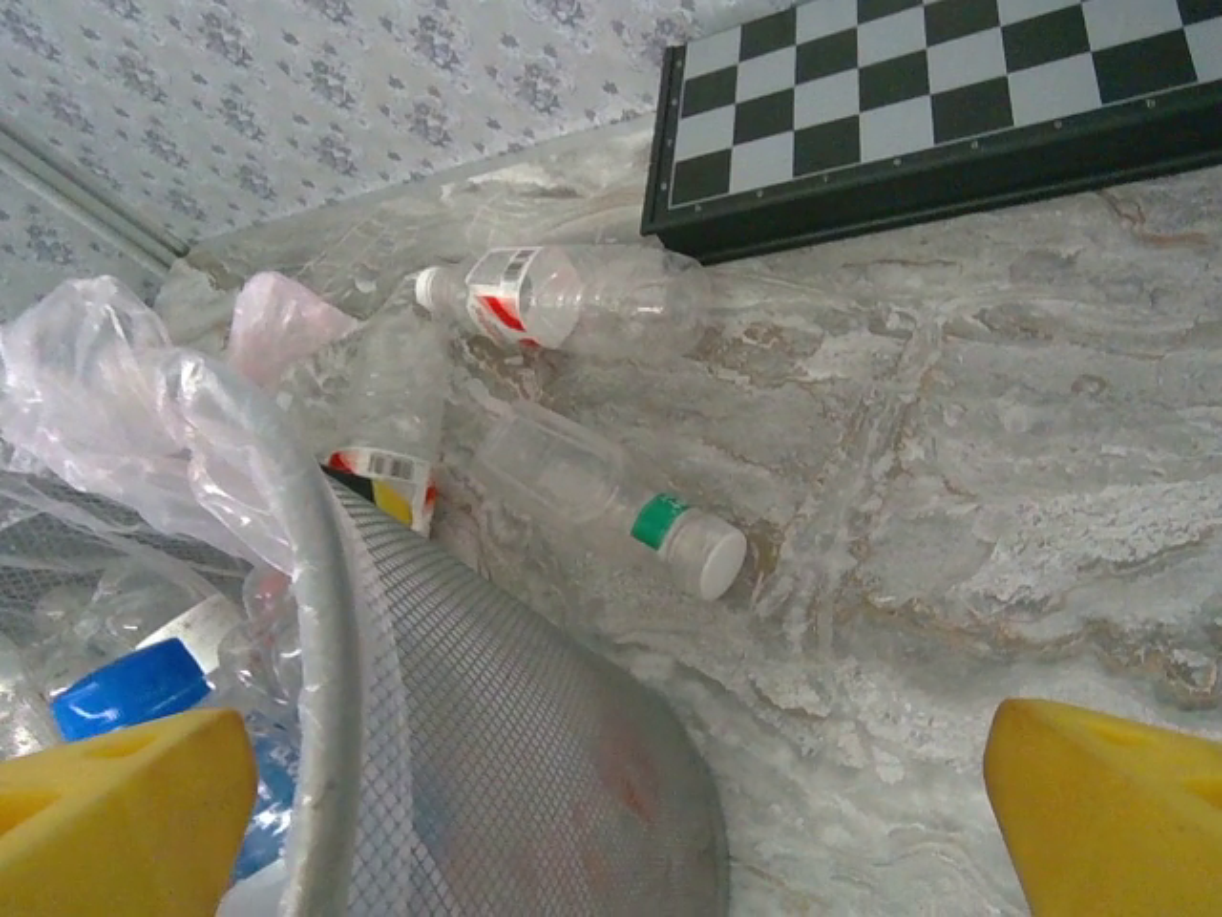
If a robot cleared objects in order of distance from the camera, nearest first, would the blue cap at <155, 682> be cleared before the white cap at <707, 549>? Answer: yes
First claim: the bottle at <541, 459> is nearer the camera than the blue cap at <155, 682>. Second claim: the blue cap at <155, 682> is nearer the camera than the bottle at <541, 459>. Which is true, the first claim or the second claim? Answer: the second claim
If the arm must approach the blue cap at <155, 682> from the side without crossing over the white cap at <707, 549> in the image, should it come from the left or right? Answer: left
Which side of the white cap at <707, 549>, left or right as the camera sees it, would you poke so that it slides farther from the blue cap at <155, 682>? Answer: left
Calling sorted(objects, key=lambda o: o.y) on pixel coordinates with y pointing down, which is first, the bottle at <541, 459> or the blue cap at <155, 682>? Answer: the bottle
